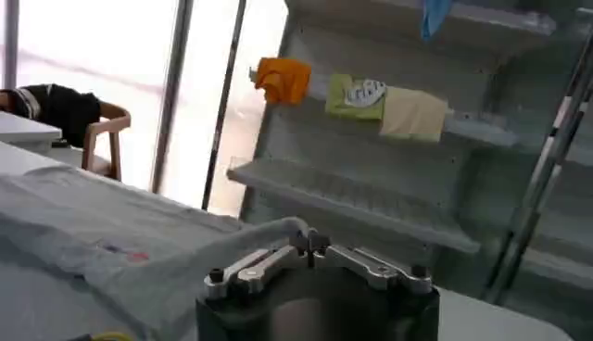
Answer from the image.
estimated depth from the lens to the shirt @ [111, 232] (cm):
42
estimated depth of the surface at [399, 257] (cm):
138
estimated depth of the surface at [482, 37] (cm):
102
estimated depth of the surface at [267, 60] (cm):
104
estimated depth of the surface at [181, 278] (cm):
35
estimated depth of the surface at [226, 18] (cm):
163
